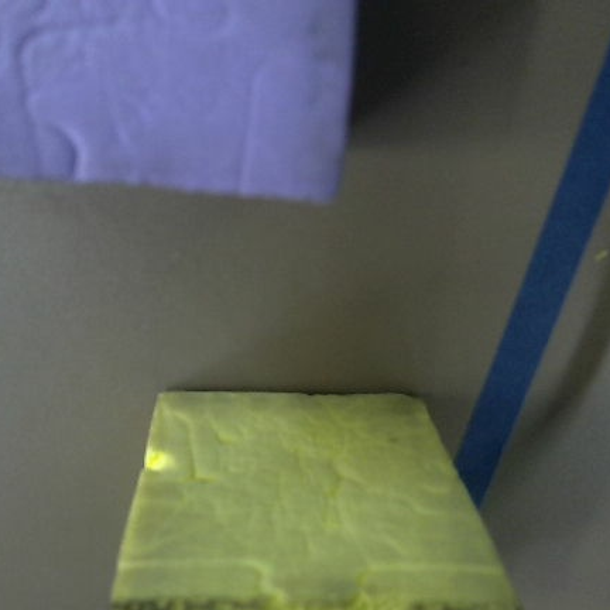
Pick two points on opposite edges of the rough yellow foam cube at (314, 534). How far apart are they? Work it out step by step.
True size ~ 5.9 cm
Edges: (124, 534), (487, 534)
Apparent size = 487 - 124 = 363 px
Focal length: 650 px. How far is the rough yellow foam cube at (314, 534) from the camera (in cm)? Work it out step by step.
Depth = focal length * true size / apparent size = 650 * 5.9 / 363 = 10.6 cm
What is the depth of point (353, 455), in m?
0.125
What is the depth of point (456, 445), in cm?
15.6
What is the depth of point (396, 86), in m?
0.124
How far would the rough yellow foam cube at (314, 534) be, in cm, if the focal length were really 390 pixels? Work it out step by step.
Depth = focal length * true size / apparent size = 390 * 5.9 / 363 = 6.3 cm
